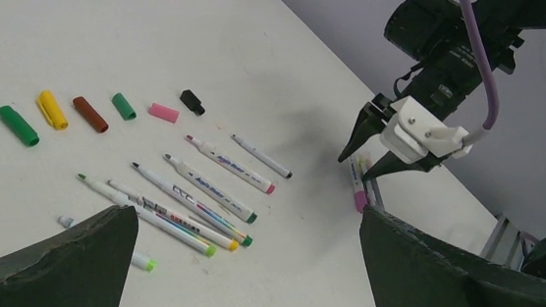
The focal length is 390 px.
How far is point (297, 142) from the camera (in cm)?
52.0
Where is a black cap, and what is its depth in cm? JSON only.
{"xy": [188, 96], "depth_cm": 45.5}
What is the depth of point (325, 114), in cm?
60.8
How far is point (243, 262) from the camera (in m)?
0.36
